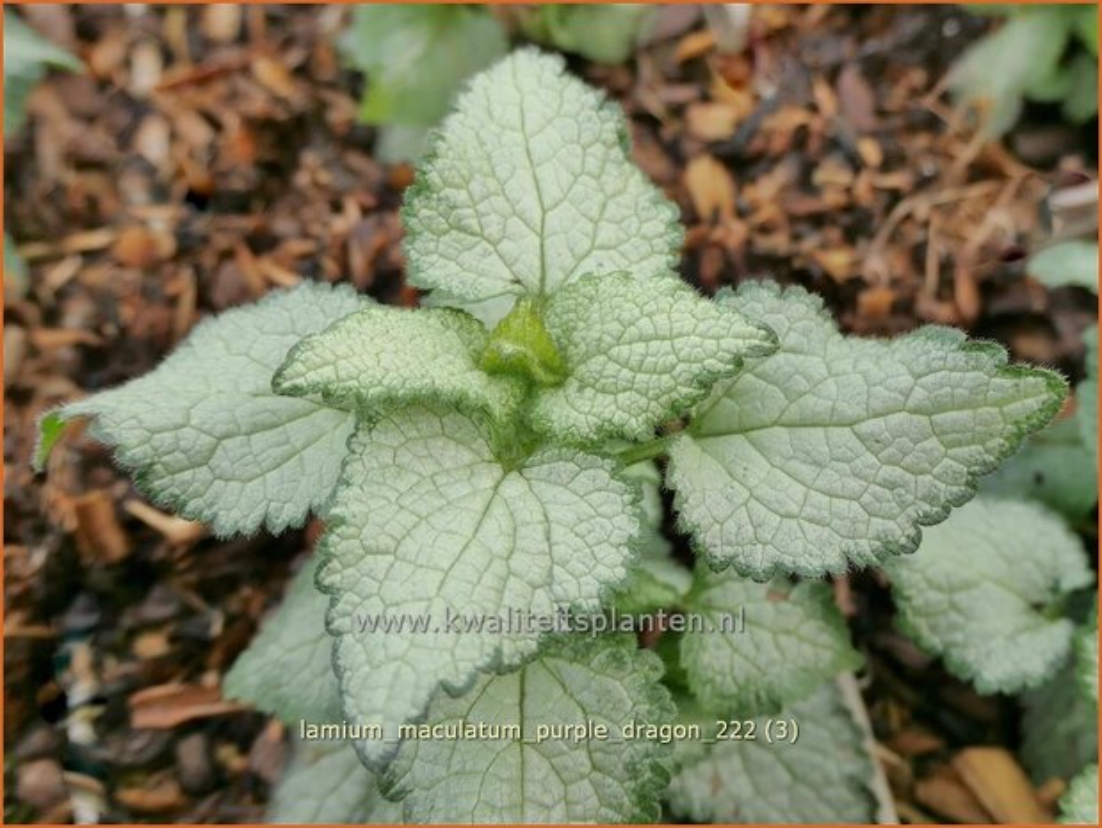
Q: how far away is the wood chip at <98, 529> from the camera in this shot
Use centimetres. Digits only.
A: 26
Q: how far away is the spotted dead nettle leaf at <846, 440> from the camera in this shot
Use centimetres. Digits only.
A: 19
Q: how far away is the green growing tip from the camera in this shot
Use centimetres. Digits only.
A: 20
Q: how far away is the spot at <1037, 641> from the camera in this shot
Use centimetres. Digits only.
A: 23
Q: how far away is the spot at <171, 134> from the camera in this shot
Use centimetres. Digits only.
A: 30
Q: how far away is the spot at <565, 314> from the camera in this shot
Use centimetres. Digits only.
A: 20
Q: In three-dimensional space, how far apart are the wood chip at <98, 529> and the green growing tip at <524, 348>? Use centimetres. Digits only.
A: 10
Q: What depth would a depth sensor at the camera report for the spot at <289, 22>? Use centimetres. Digits only.
A: 31
